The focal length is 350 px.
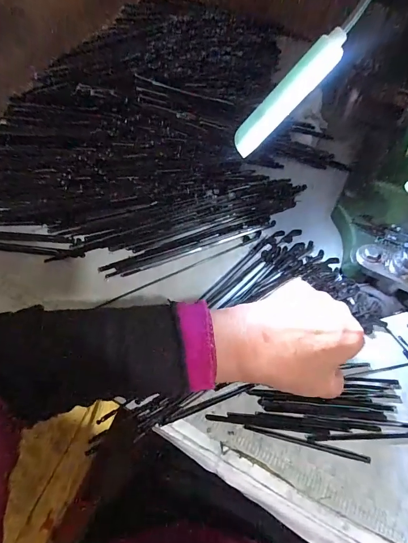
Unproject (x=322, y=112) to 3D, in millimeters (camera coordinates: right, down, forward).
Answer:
(149, -199, 436)

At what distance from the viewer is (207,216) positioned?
0.374m

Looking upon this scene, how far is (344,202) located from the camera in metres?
0.378

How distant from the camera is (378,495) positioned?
26.5cm

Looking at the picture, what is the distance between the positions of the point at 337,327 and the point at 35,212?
0.331 m

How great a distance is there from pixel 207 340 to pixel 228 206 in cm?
19.0

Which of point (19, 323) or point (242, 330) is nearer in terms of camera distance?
point (242, 330)

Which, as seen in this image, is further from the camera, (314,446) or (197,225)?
(197,225)

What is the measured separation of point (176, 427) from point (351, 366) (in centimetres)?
16.1

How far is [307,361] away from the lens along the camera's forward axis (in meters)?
0.233

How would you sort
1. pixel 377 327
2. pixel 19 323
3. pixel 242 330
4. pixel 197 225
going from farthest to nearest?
pixel 197 225, pixel 377 327, pixel 19 323, pixel 242 330

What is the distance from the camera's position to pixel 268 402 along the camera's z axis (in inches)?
11.60

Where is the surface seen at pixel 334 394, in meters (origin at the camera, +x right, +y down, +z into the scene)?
(0.101, 0.095, 0.269)

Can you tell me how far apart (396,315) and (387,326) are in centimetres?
1.9

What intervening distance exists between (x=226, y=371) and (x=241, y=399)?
86 millimetres

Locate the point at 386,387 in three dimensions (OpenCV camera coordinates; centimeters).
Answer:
(15.7, 10.1, 30.0)

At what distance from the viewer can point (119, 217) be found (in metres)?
0.377

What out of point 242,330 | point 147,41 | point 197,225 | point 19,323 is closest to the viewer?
point 242,330

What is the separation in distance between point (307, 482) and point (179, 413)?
112mm

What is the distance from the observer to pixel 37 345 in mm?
265

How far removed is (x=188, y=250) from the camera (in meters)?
0.364

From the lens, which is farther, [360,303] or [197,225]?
[197,225]

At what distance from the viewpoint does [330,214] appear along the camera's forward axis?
386 millimetres
